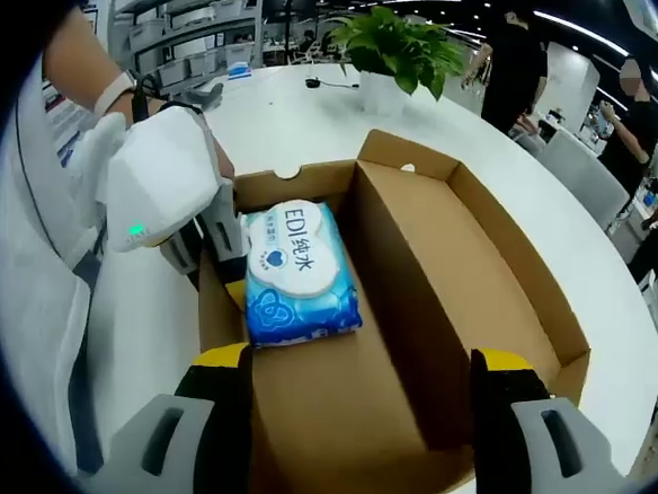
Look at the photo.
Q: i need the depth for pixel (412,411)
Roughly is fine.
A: About 0.17 metres.
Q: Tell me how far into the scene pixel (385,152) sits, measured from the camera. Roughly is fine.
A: About 0.25 metres.
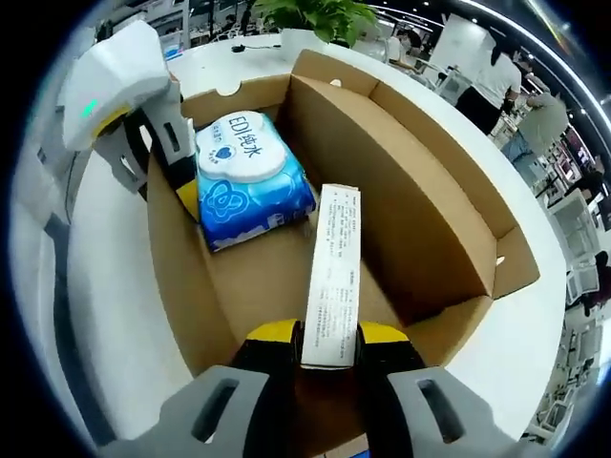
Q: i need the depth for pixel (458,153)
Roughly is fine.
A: About 0.20 metres.
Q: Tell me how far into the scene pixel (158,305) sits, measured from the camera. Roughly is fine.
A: About 0.13 metres.
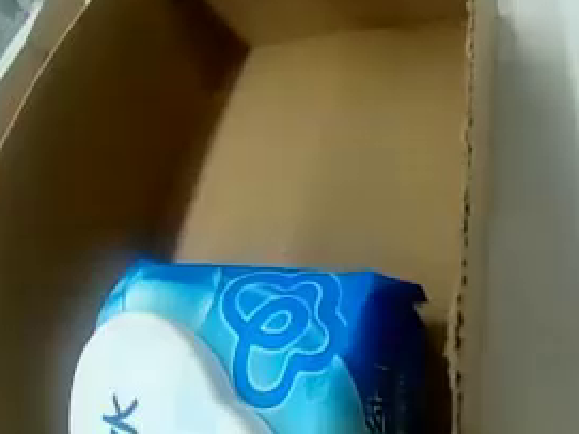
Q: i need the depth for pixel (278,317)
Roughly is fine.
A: About 0.10 metres.
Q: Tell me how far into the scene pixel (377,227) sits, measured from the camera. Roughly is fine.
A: About 0.16 metres.
